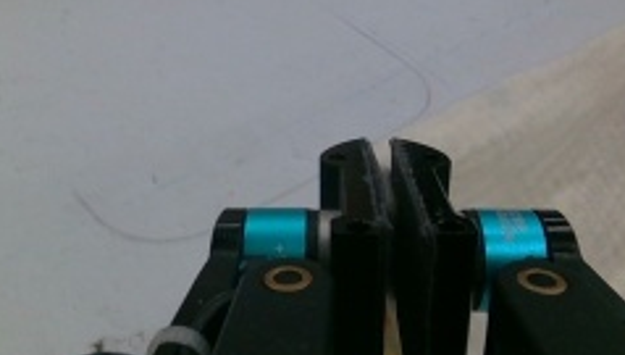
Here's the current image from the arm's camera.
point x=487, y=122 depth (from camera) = 217 mm.
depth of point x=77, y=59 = 227 mm.
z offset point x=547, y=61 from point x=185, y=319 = 185 mm.
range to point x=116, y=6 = 258 mm.
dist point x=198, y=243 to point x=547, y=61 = 181 mm.
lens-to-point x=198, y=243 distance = 170 mm.
